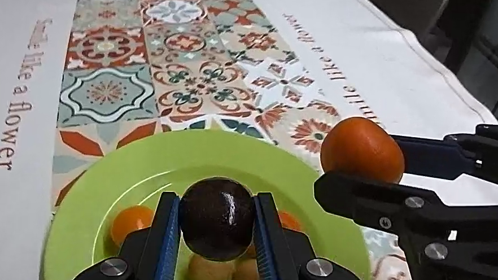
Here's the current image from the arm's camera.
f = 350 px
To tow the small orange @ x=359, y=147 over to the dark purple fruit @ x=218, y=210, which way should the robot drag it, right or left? left
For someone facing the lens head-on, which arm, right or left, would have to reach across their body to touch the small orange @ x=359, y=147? right
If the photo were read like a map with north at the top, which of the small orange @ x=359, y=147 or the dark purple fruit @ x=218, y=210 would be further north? the small orange
